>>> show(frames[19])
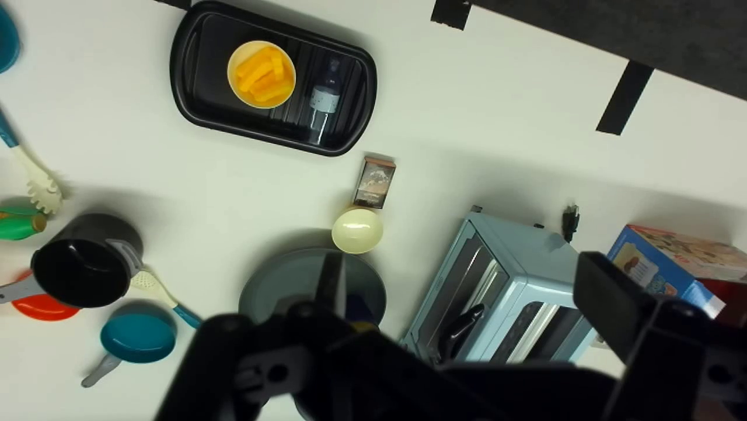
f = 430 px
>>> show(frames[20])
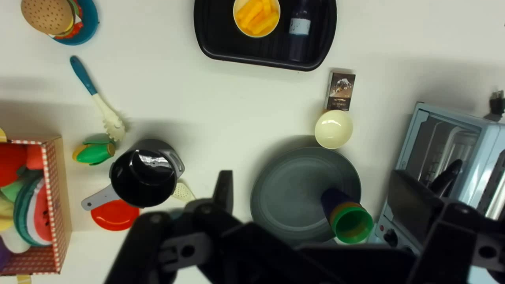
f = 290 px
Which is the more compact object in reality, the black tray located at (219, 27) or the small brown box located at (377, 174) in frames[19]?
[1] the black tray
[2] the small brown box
[2]
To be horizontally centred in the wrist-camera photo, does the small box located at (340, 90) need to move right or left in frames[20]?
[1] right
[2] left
[2]
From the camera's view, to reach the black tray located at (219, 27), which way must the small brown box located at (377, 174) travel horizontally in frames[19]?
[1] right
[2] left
[2]
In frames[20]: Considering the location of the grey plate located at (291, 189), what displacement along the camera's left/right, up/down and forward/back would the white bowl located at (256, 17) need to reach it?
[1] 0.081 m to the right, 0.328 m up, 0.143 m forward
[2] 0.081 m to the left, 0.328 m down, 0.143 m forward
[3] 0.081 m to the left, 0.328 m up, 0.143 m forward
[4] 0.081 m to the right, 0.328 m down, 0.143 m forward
[4]
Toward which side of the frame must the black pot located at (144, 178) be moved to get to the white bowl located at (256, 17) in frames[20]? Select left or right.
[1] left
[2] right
[2]
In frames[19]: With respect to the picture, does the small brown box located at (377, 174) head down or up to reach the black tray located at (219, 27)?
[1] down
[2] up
[2]
